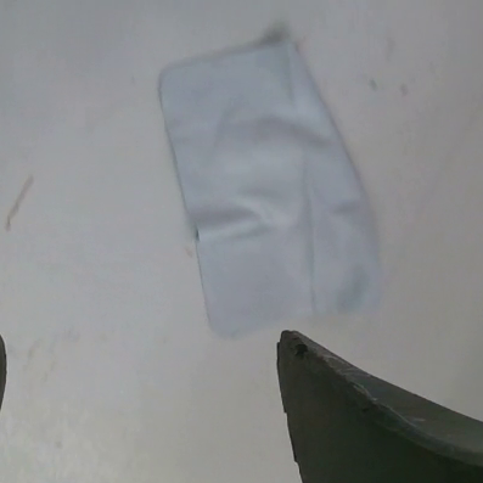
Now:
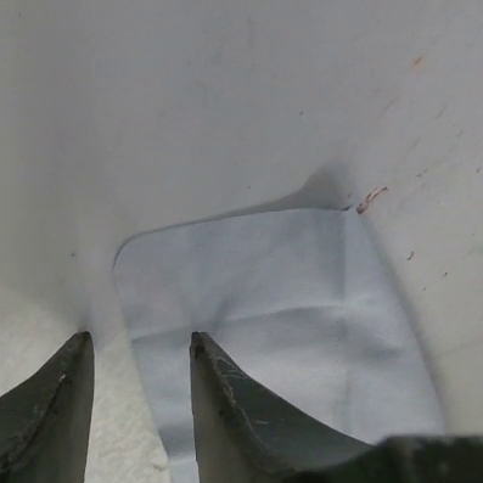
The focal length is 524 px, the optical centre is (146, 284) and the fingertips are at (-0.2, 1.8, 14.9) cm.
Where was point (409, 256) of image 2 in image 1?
[325, 81]
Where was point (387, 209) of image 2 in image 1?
[310, 51]
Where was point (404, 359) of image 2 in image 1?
[332, 146]
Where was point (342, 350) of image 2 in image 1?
[297, 144]
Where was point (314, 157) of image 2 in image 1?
[266, 16]
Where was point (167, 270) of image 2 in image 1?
[191, 89]
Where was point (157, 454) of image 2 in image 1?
[187, 237]
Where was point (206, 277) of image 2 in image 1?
[213, 96]
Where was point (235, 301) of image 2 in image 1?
[231, 111]
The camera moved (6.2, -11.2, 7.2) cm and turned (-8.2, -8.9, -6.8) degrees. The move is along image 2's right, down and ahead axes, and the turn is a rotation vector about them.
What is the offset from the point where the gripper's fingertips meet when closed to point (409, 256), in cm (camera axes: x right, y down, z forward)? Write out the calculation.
Same point in image 1: (325, 81)
Lens distortion: small
With the camera's turn undone = (325, 81) rotated by (8.2, 8.9, 6.8) degrees = (471, 1)
Disparity in y = 1 - 256 = -255 px
Pixels from centre = 1 - 284 = -283 px
Depth = (focal length * move down - pixels from centre * move ahead) / disparity = (524 * (-11.2) - (-283) * 7.2) / (-255) = (-5868.8 - (-2037.6)) / (-255) = -3831.2 / (-255) = 15.0 cm
Right of the camera = (x - centre x) * depth / focal length = (409 - 146) * 15.0 / 524 = 7.5 cm
Down from the camera = (y - centre y) * depth / focal length = (256 - 284) * 15.0 / 524 = -0.8 cm
From the fingertips = (right, down, depth) - fingertips = (7.5, -0.8, 15.0) - (-0.2, 1.8, 14.9) = (7.7, -2.6, 0.1) cm
Is that point where the fingertips would close? no
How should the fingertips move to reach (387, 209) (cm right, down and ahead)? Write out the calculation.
Same point in image 1: (310, 51)
Lens distortion: small
With the camera's turn undone = (310, 51) rotated by (8.2, 8.9, 6.8) degrees = (459, -37)
Disparity in y = -37 - 209 = -246 px
Pixels from centre = -37 - 284 = -321 px
Depth = (focal length * move down - pixels from centre * move ahead) / disparity = (524 * (-11.2) - (-321) * 7.2) / (-246) = (-5868.8 - (-2311.2)) / (-246) = -3557.6 / (-246) = 14.5 cm
Right of the camera = (x - centre x) * depth / focal length = (387 - 146) * 14.5 / 524 = 6.7 cm
Down from the camera = (y - centre y) * depth / focal length = (209 - 284) * 14.5 / 524 = -2.1 cm
From the fingertips = (right, down, depth) - fingertips = (6.7, -2.1, 14.5) - (-0.2, 1.8, 14.9) = (6.9, -3.9, -0.4) cm
Is that point where the fingertips would close? no
